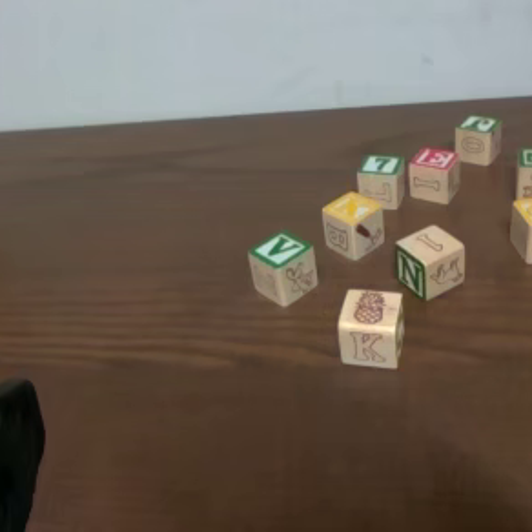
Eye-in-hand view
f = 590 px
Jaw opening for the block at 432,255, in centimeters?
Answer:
4.5 cm
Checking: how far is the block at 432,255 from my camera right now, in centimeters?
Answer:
34.3 cm
